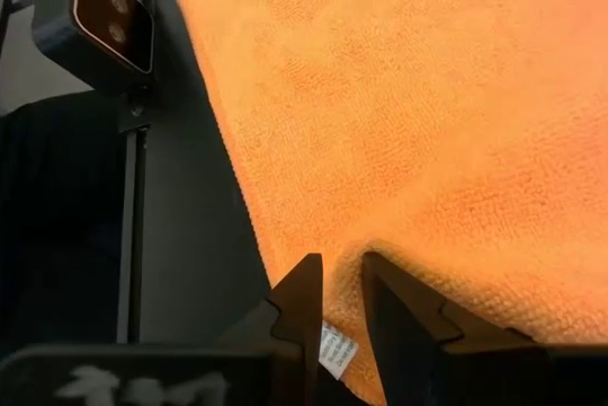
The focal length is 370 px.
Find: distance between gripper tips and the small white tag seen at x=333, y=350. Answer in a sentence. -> Measured at the fingertips, my distance to the small white tag seen at x=333, y=350 is 2.5 centimeters.
